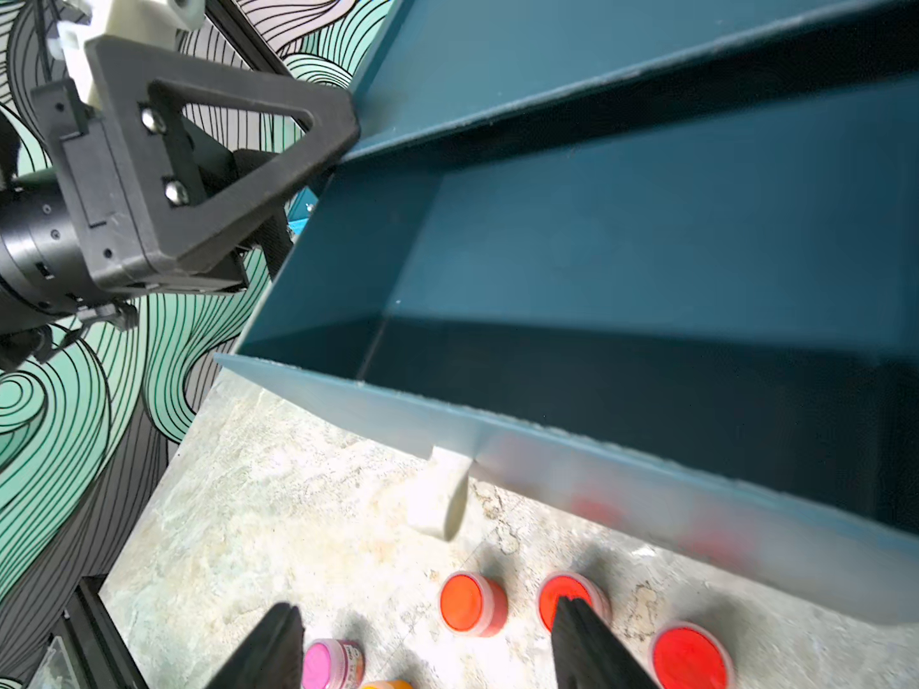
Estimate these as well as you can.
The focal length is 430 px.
Input: Ignoring left-right and up-down, how far ahead of the fingers along the tool axis is the magenta can (cm)? A rough figure will do. Tell me briefly.
Output: 11 cm along the approach axis.
Input: Say the move that gets the fingers lined up with the magenta can. In cm, please. A rough figure will do. Tell me briefly.
Output: Go 6 cm to the left and 20 cm down.
